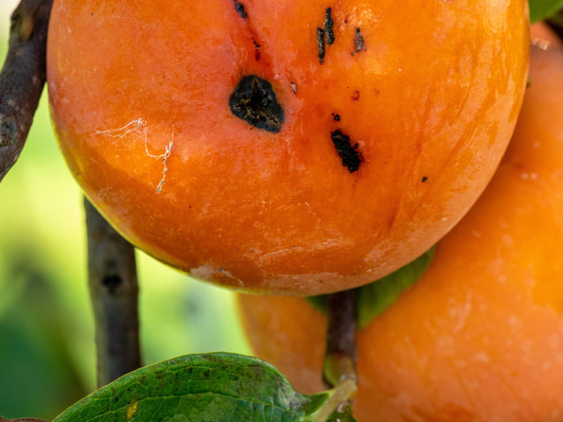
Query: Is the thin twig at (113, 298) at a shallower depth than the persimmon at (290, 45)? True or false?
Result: false
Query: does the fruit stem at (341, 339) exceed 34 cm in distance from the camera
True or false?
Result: false
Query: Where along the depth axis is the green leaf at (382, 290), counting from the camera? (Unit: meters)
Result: Close to 0.236 m.
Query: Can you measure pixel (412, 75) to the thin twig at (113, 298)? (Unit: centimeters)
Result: About 9.2 cm, straight-line.
